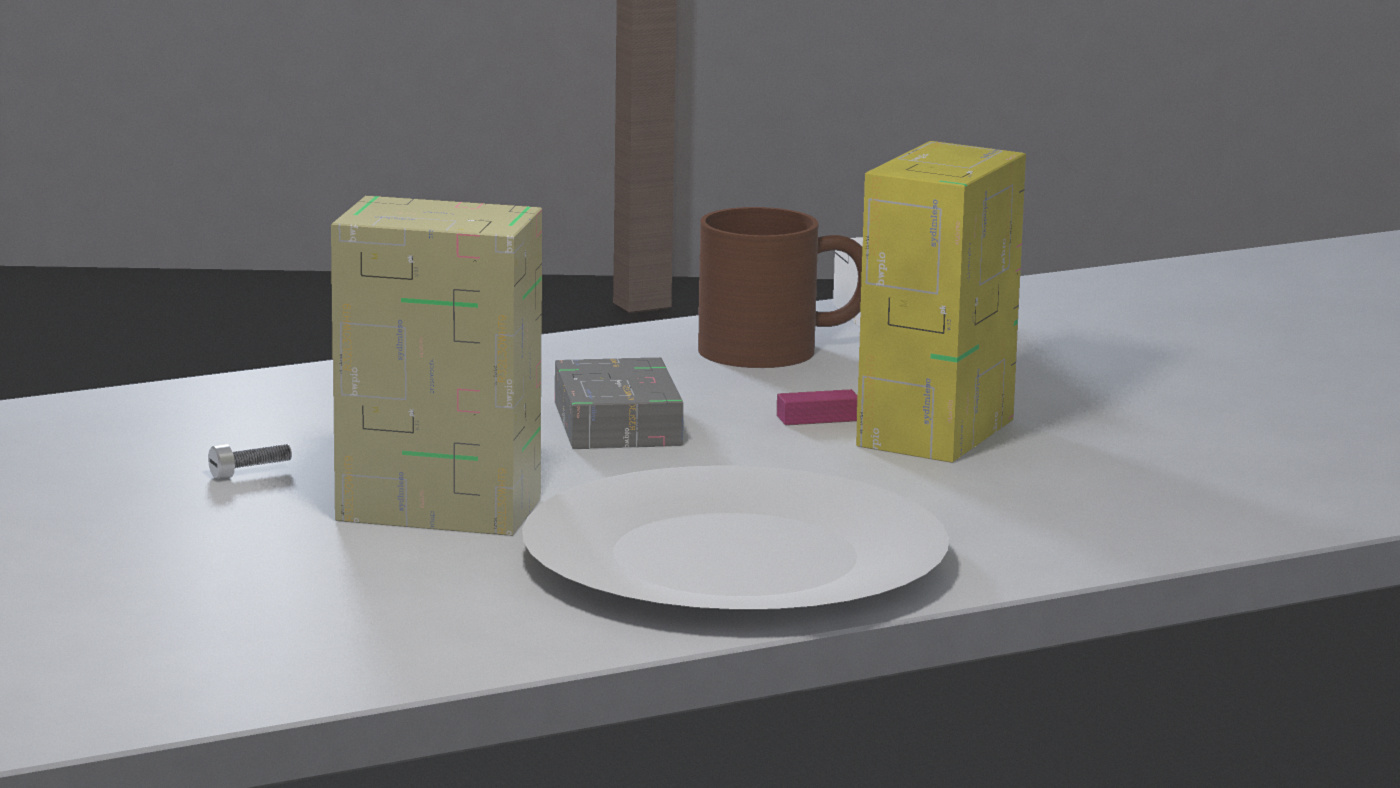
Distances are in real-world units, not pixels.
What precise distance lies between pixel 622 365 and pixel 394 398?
0.251 metres

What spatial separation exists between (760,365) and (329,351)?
2.571 metres

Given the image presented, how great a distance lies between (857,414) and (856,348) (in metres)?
0.203

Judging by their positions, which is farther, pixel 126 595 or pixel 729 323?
pixel 729 323

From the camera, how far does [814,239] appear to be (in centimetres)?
218.7

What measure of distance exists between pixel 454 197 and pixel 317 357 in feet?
1.564

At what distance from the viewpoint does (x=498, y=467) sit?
1872mm

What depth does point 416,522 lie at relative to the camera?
189.0 cm

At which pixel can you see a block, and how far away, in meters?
(817, 407), 2.078 meters

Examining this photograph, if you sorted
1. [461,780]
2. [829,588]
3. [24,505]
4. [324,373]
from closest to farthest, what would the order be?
1. [829,588]
2. [24,505]
3. [324,373]
4. [461,780]

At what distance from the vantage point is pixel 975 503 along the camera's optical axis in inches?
76.69

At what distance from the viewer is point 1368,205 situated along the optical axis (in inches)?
199.64

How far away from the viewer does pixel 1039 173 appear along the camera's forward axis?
5.054 meters

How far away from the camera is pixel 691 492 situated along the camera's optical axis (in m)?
1.925

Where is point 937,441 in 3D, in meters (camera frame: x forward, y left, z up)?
(2.015, -0.137, -0.027)

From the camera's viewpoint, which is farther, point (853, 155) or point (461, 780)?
point (853, 155)

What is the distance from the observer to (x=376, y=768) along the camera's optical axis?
337.3 cm

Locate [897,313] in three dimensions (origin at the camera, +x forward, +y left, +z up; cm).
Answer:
(200.6, -11.3, 4.6)

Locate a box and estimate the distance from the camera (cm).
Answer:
(618, 403), 202.2 cm
